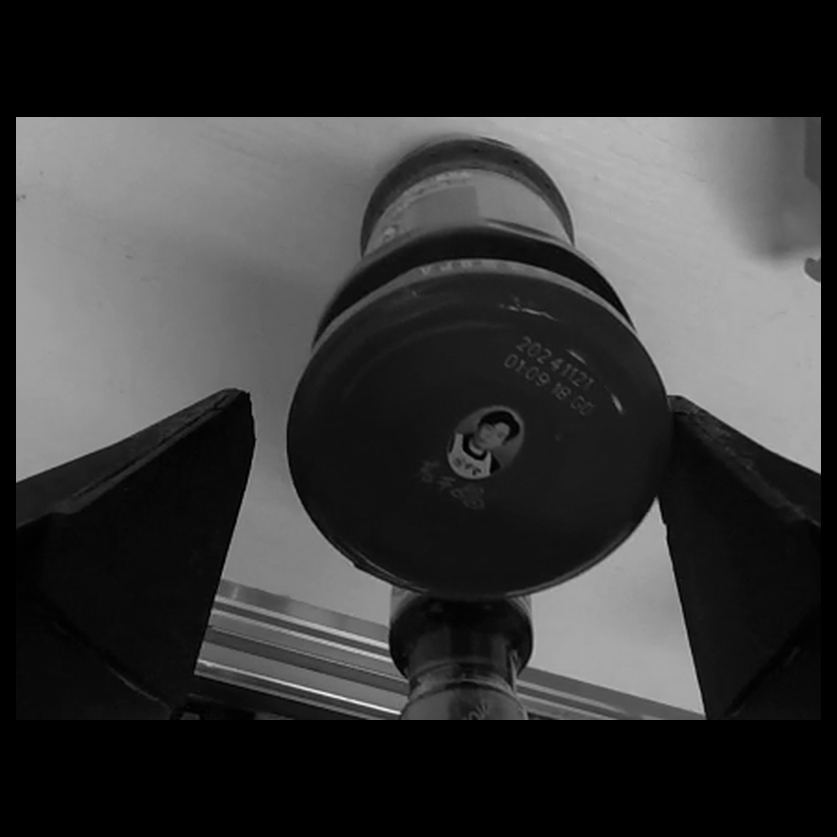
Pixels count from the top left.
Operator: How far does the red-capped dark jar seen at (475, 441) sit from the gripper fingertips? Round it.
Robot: about 1 inch
